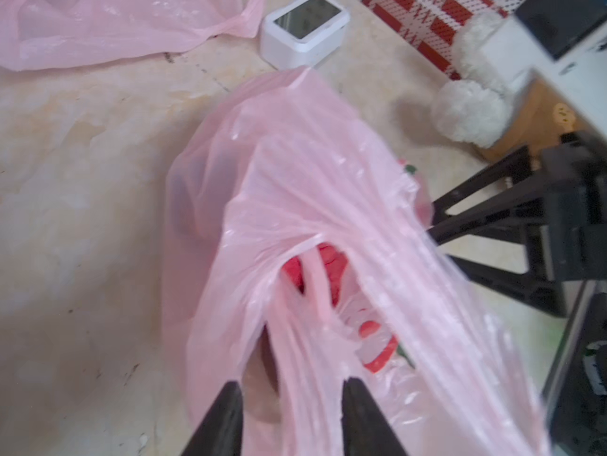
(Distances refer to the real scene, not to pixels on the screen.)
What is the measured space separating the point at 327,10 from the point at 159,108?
0.277 metres

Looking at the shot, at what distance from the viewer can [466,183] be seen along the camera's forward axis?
245mm

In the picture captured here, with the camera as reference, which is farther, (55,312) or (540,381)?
(540,381)

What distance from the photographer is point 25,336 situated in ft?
0.763

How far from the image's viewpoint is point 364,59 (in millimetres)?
502

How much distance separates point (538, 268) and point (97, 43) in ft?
1.438

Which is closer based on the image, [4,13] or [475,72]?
[4,13]

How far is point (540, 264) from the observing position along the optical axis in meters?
0.172

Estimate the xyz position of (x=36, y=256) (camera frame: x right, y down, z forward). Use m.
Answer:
(-0.225, 0.022, 0.256)

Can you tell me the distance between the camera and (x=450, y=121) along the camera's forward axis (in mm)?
416

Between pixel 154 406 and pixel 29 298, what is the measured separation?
128mm

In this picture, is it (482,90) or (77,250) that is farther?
(482,90)

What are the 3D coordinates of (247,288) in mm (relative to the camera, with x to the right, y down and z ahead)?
(-26, 26, 146)

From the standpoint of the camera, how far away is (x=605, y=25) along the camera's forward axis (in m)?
0.142

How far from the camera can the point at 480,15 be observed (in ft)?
1.407

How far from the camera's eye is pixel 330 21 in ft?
1.433

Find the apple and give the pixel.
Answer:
[329, 263]

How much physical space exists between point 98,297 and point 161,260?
0.055 m
